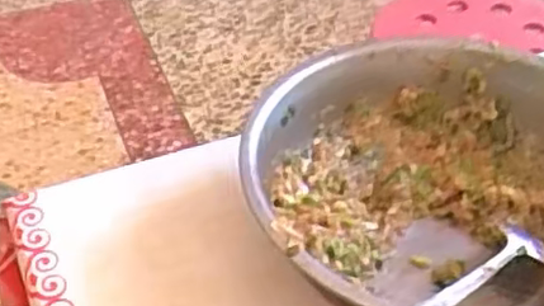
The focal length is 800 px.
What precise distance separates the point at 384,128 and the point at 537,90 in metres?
0.105

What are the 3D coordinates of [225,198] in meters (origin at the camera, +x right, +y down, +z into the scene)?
(-0.032, 0.032, 0.552)

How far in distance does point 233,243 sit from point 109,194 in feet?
0.367

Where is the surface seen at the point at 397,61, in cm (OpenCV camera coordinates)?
(8.8, -6.4, 57.9)

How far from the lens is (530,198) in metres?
0.536

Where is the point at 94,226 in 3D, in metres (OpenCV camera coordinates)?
(-0.123, 0.051, 0.547)

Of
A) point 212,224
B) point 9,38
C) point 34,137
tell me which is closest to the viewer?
point 212,224

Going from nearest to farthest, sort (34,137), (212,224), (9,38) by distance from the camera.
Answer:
(212,224) → (34,137) → (9,38)

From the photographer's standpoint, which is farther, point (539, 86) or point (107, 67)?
point (107, 67)

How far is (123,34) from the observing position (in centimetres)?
182.7

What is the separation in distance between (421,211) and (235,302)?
14.9 cm

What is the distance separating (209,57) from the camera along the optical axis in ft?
5.898

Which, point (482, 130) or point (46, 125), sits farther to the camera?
point (46, 125)

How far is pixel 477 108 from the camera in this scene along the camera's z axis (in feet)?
1.913

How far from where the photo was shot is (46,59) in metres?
1.772

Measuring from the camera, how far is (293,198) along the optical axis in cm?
52.7

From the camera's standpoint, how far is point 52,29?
6.001 feet

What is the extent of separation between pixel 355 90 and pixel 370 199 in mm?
82

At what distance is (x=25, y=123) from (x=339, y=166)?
1167 mm

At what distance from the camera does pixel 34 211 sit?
0.550 m

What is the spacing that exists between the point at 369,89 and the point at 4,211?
279mm

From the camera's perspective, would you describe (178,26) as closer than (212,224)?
No

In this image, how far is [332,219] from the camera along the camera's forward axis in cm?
50.1
